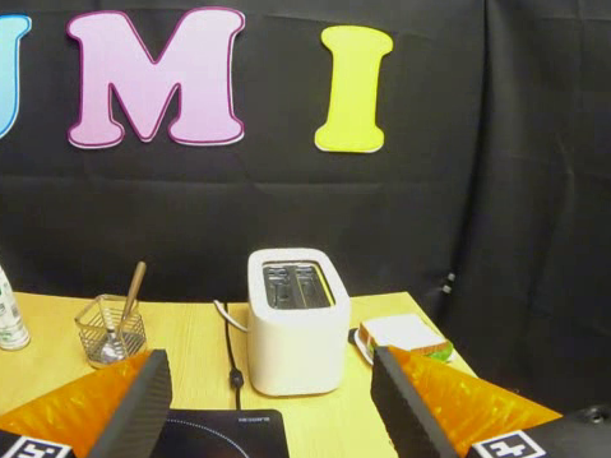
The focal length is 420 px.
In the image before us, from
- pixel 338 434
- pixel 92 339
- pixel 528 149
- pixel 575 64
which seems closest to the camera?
pixel 338 434

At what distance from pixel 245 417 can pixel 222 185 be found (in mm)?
590

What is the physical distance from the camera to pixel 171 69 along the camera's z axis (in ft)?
2.46

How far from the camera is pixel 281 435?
403mm

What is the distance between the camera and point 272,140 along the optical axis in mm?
870

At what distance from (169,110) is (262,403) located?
0.66 m

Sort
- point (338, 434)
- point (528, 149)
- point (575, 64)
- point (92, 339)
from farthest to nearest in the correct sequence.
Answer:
point (528, 149), point (575, 64), point (92, 339), point (338, 434)

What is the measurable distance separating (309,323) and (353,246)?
546 mm

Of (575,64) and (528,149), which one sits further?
(528,149)

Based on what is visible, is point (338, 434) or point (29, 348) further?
point (29, 348)

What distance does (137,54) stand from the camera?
717 mm

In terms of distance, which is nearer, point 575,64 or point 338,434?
point 338,434

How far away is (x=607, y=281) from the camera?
0.73 m

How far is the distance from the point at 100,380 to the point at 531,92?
3.524ft

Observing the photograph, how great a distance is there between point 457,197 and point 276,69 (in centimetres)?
61.6

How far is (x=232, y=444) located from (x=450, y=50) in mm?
1045

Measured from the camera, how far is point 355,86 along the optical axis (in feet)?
2.87

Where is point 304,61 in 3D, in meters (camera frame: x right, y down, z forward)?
(0.003, -0.412, 0.823)

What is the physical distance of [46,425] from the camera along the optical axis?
82 millimetres

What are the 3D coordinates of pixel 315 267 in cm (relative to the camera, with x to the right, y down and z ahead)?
(1.7, 6.9, 64.1)

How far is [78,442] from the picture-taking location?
7.9cm

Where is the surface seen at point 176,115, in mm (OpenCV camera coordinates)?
(-270, -267, 793)

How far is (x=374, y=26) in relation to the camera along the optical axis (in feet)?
2.74
